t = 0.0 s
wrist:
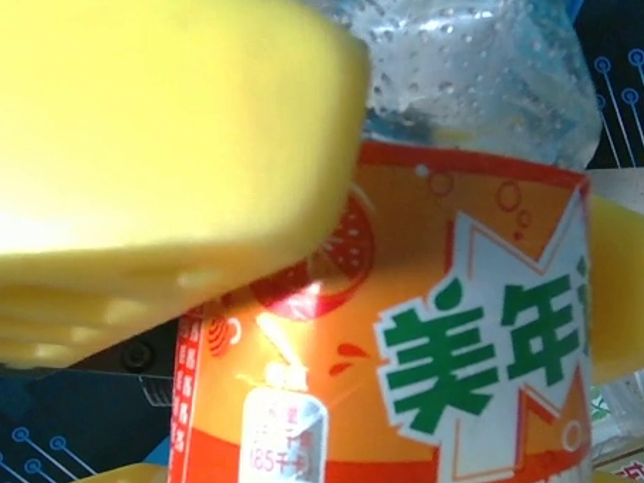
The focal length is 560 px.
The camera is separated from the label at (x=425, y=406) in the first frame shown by 5 cm.
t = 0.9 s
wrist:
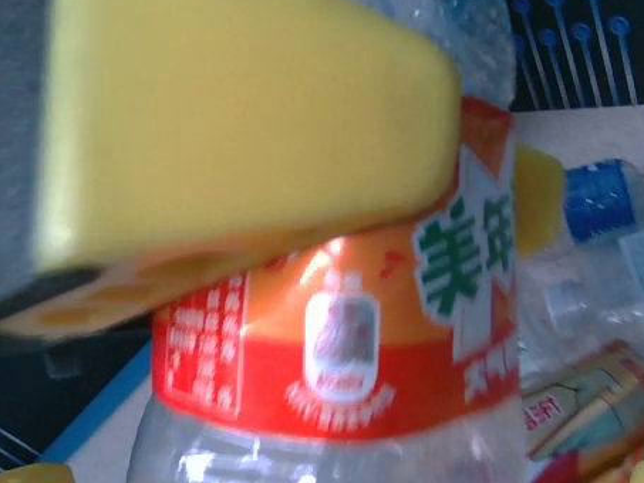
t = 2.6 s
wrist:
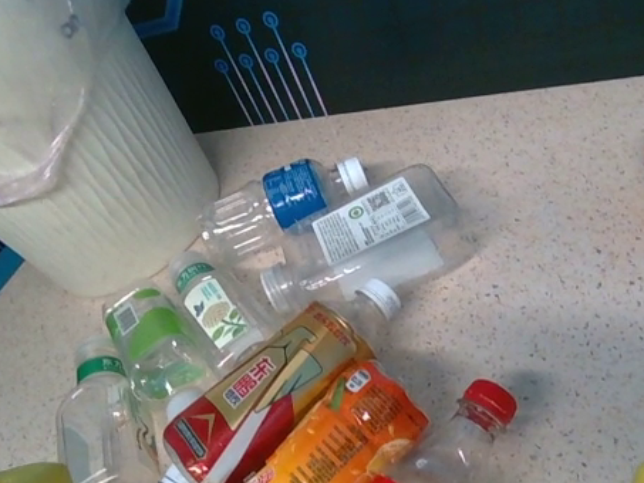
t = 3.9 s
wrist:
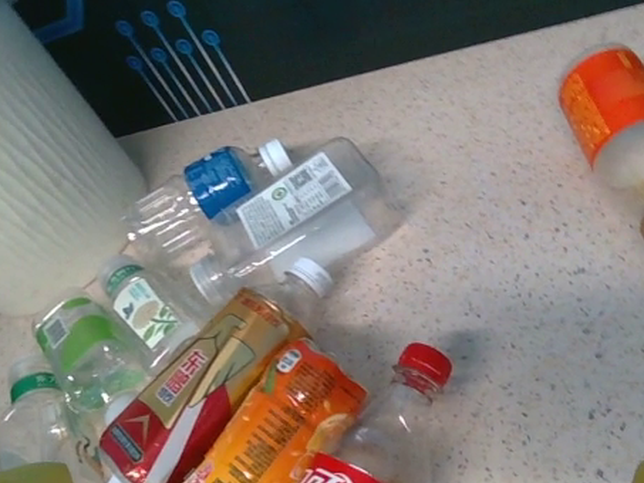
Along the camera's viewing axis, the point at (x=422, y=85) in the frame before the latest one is 61 cm out.
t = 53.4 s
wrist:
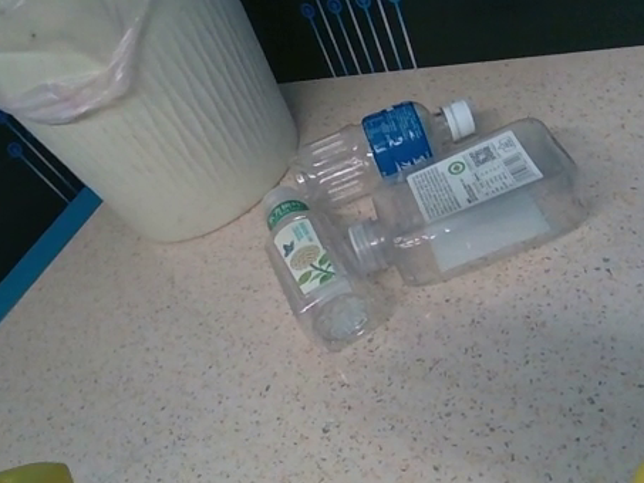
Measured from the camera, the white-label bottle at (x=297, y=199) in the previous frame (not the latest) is 43 cm away.
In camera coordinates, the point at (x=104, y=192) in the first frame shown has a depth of 4 cm.
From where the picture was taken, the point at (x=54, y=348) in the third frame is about 57 cm away.
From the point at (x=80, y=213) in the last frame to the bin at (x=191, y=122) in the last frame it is 32 cm.
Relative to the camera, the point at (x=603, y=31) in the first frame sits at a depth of 55 cm.
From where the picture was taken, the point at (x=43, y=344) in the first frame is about 7 cm away.
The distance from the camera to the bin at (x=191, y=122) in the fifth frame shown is 49 cm.
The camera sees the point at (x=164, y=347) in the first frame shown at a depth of 11 cm.
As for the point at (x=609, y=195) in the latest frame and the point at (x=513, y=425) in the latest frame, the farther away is the point at (x=609, y=195) in the latest frame.
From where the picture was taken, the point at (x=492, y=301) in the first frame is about 5 cm away.
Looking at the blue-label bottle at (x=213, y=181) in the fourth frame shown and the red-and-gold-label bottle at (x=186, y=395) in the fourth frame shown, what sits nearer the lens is the red-and-gold-label bottle.
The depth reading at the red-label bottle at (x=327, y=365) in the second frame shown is 6 cm.
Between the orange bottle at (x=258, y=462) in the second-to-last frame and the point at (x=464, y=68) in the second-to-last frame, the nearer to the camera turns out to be the orange bottle at (x=258, y=462) in the second-to-last frame.
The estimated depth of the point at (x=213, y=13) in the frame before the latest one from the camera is 59 cm.
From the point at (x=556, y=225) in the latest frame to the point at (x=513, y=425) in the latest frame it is 15 cm.
